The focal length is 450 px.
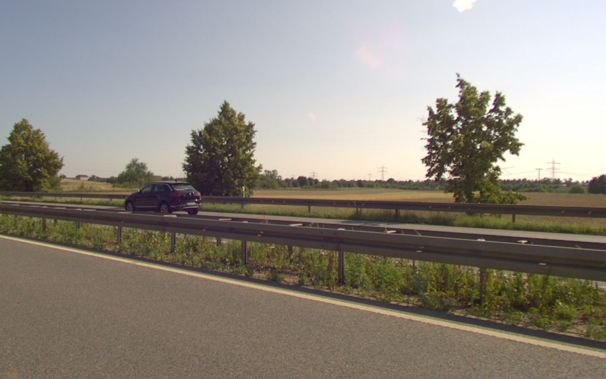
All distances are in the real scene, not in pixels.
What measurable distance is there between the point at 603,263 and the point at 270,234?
168 inches

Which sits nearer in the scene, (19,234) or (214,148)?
(19,234)

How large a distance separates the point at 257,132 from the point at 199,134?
3.89 m

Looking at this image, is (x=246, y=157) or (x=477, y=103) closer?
(x=477, y=103)

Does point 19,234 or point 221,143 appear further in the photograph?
point 221,143

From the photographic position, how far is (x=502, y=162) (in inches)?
771

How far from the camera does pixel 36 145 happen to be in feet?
143

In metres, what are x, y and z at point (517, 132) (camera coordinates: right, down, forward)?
(8.48, -2.24, 19.23)

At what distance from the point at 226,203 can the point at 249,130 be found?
12.0 metres

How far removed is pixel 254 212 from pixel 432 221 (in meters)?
8.35

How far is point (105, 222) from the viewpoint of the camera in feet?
32.9

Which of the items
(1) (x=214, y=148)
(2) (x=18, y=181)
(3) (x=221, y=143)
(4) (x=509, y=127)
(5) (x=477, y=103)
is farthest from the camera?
(2) (x=18, y=181)

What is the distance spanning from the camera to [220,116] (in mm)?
29890

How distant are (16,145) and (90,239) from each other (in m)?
39.7

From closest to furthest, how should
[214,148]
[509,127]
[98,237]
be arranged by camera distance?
1. [98,237]
2. [509,127]
3. [214,148]

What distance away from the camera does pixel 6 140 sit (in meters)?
43.8

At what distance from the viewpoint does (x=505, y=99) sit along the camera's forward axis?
20.3 m

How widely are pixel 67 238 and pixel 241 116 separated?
64.2ft

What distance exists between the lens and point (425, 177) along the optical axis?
20.9 m

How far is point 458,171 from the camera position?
2184 cm

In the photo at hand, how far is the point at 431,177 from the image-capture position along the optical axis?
2091 cm

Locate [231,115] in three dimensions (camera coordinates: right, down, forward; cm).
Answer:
(-486, -482, 3001)

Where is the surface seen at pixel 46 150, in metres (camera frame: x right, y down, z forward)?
(-28.04, -4.11, 46.64)
